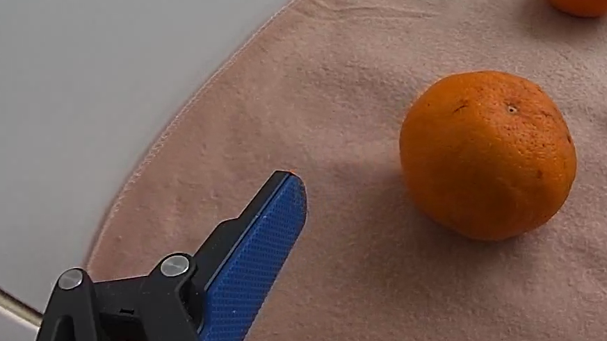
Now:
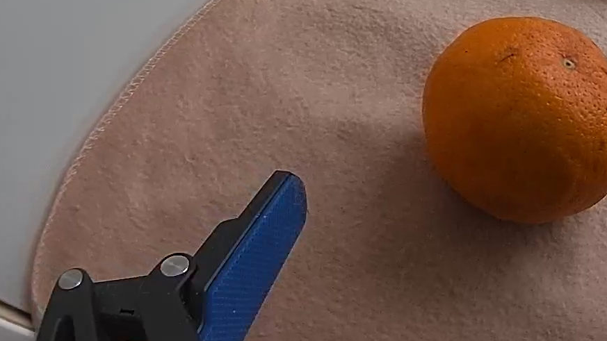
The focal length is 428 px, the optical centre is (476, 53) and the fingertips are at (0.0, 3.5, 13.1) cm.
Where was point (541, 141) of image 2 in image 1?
[486, 174]
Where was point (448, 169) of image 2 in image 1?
[420, 198]
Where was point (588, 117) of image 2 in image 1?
[525, 152]
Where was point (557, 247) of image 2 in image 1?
[518, 260]
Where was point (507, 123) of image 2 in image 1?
[459, 161]
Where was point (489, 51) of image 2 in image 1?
[445, 104]
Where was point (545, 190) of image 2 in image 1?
[494, 213]
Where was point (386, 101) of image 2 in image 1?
[374, 144]
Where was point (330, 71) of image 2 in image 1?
[327, 121]
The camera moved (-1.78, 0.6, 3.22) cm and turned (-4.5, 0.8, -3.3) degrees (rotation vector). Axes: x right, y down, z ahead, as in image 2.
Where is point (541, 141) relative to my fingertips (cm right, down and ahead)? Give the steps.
Same point in image 1: (486, 174)
Lens distortion: small
Without the rotation = (486, 174) rotated by (4.5, -0.8, 3.3) degrees = (474, 139)
Parallax in x = 474 - 541 = -67 px
Pixels from centre = 474 - 476 = -2 px
Depth = (focal length · move right - pixels from centre · move ahead) / parallax = (428 · (-1.78) - (-2) · 3.22) / (-67) = (-761.84 - (-6.44)) / (-67) = -755.4 / (-67) = 11.3 cm
Right of the camera = (x - centre x) · depth / focal length = (541 - 476) · 11.3 / 428 = 1.7 cm
Down from the camera = (y - centre y) · depth / focal length = (141 - 53) · 11.3 / 428 = 2.3 cm
From the fingertips = (right, down, depth) - fingertips = (1.7, 2.3, 11.3) - (0.0, 3.5, 13.1) = (1.7, -1.2, -1.8) cm
Would the fingertips close on that exact spot? maybe
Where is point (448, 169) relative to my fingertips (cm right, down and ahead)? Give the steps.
Same point in image 1: (420, 198)
Lens distortion: too large to triangulate
Depth ≈ 12.2 cm
Right of the camera = (x - centre x) · depth / focal length = (448 - 476) · 12.2 / 428 = -0.8 cm
Down from the camera = (y - centre y) · depth / focal length = (169 - 53) · 12.2 / 428 = 3.3 cm
From the fingertips = (right, down, depth) - fingertips = (-0.8, 3.3, 12.2) - (0.0, 3.5, 13.1) = (-0.8, -0.2, -0.9) cm
Would the fingertips close on that exact spot? yes
